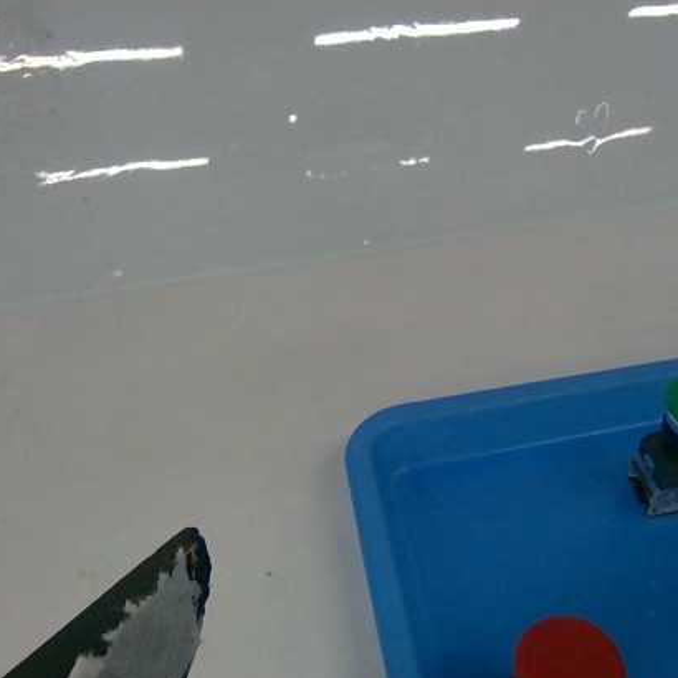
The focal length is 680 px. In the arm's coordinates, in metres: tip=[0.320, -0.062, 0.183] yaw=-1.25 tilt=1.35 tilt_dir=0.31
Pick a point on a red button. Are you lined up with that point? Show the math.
Red button: at (569, 667)
Spot straight below the gripper: below the image
Error right in the image ≈ 0.038 m
Error up in the image ≈ 0.047 m
Image right, in the arm's axes = (cos(yaw), sin(yaw)) = (cos(-1.25), sin(-1.25)) = (0.315, -0.949)
Image up, in the arm's axes = (-sin(yaw), cos(yaw)) = (0.949, 0.315)
Move = error right * image right + error up * image up = 0.038 * (0.315, -0.949) + 0.047 * (0.949, 0.315) = (0.057, -0.021) m
Goal = tip + move = (0.320, -0.062) + (0.057, -0.021) = (0.377, -0.083) m
Length of the move = sqrt(0.057^2 + (-0.021)^2) = 0.061 m
Lined up (within 0.02 m)? 0.061 >= 0.02, so no
